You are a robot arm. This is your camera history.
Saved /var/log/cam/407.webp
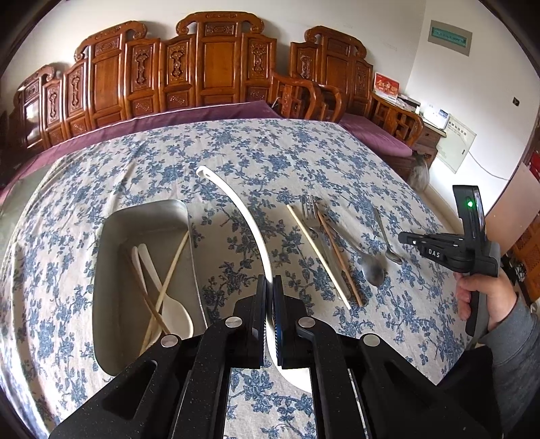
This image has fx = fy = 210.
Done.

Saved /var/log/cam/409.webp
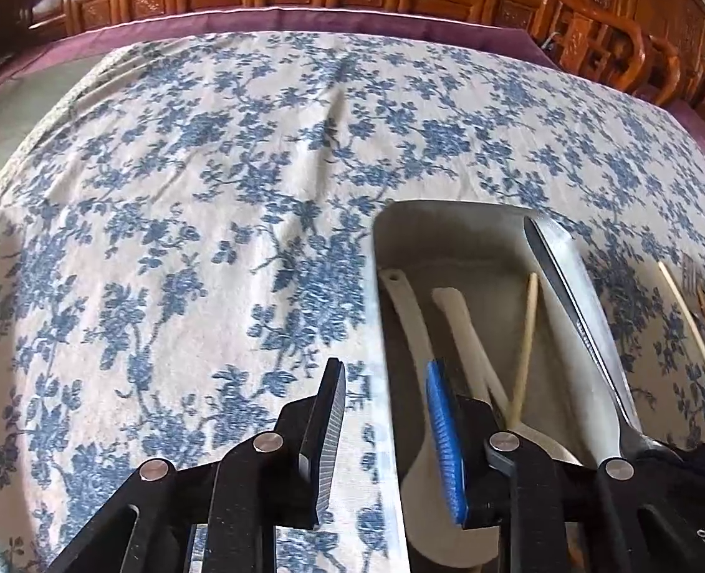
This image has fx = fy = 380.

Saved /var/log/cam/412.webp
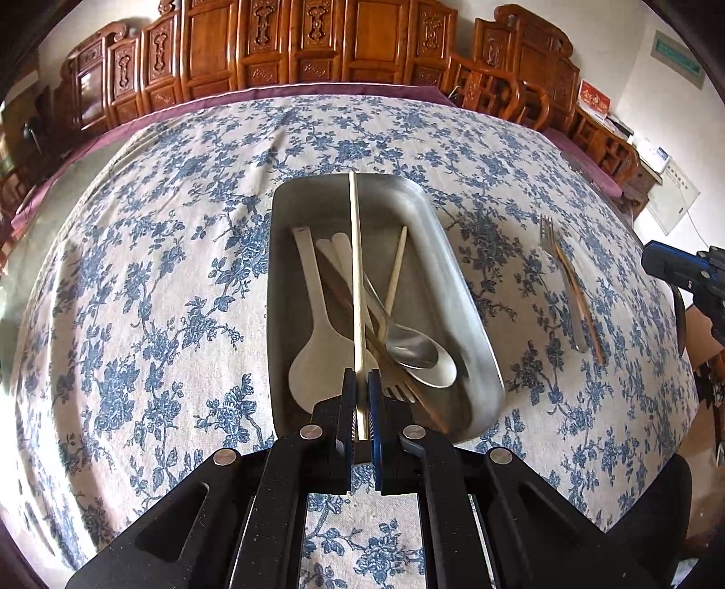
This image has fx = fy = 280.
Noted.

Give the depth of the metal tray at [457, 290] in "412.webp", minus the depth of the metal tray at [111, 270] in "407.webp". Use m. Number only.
-0.028
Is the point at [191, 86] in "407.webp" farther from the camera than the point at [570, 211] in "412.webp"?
yes
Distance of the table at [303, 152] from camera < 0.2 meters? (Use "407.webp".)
no
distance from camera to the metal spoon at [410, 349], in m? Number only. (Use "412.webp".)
0.172
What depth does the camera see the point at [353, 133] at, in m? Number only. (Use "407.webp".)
0.885
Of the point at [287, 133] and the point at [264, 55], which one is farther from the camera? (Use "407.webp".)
point at [264, 55]
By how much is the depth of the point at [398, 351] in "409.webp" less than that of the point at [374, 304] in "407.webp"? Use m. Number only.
0.039
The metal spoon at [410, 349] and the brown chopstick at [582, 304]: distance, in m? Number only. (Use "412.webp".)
0.229
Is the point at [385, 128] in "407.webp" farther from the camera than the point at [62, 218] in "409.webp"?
yes
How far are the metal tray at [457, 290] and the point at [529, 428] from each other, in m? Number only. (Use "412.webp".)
0.125
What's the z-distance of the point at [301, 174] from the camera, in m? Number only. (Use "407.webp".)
0.420
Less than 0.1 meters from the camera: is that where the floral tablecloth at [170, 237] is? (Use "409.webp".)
no
